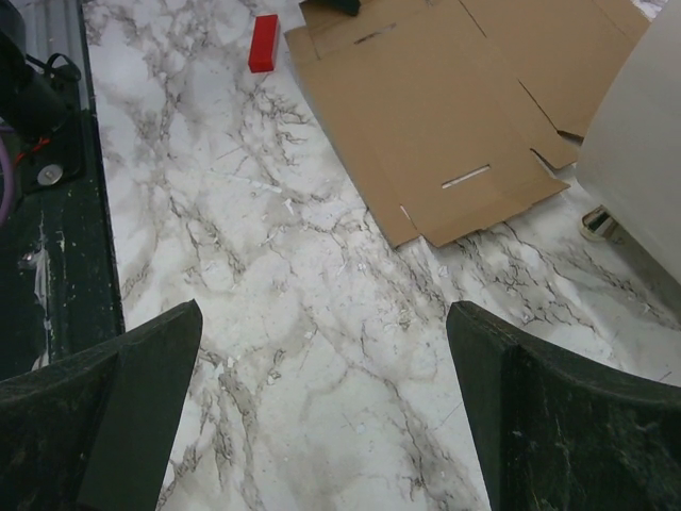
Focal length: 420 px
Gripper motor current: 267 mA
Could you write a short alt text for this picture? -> A robot gripper's two dark jaws hover over a white marble-patterned surface with a flattened brown box and a small red block on it.
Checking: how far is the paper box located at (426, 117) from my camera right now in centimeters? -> 42.6 cm
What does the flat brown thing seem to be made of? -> Corrugated cardboard
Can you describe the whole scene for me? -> Two dark gripper jaws reach in from the bottom over a white surface with grey marble-like veins, which is scattered with small scraps. A flattened piece of brown cardboard lies toward the top, with a small red block to its left. Dark equipment with a cable runs along the left edge, and a large, smooth pale object stands at the right.
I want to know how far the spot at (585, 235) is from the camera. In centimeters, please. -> 34.3 cm
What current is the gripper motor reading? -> The gripper motor current reads 267 mA.
